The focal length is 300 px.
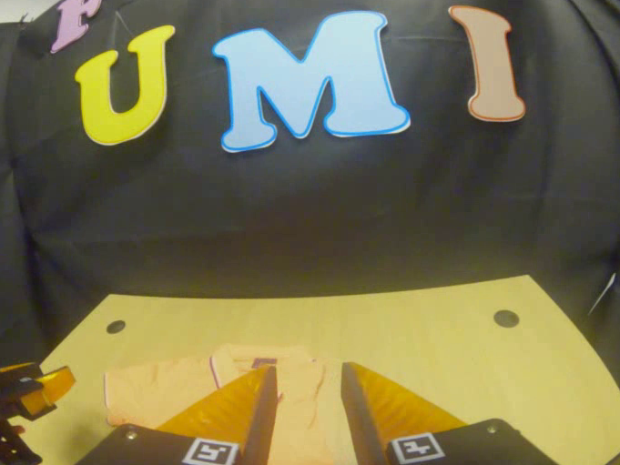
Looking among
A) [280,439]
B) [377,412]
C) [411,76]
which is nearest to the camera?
[377,412]

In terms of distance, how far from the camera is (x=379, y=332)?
0.51 meters

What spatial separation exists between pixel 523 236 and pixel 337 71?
56.9cm

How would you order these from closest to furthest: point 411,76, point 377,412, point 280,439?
point 377,412 → point 280,439 → point 411,76

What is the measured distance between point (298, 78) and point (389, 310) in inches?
22.22

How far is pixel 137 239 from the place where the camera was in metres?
0.73

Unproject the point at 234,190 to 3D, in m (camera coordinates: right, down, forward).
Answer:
(-0.165, -0.104, 0.618)

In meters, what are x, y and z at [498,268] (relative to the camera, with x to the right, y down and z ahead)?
(0.448, 0.094, 0.586)

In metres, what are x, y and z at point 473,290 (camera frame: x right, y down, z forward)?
(0.370, 0.146, 0.574)

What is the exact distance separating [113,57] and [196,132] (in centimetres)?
38.5

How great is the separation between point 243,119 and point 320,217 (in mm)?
285

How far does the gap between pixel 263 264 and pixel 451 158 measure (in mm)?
490

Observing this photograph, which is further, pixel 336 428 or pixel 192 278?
pixel 192 278

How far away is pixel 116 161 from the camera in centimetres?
64.9

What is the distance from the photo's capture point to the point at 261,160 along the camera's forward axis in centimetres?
58.2

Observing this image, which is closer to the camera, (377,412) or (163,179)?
(377,412)

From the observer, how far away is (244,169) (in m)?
0.59

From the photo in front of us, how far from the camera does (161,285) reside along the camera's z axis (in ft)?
2.61

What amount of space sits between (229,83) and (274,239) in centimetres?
40.5

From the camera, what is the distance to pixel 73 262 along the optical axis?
0.85m

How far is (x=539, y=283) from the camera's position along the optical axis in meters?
0.56

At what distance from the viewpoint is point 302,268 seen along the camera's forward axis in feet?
2.17

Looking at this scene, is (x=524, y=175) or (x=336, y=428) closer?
(x=336, y=428)
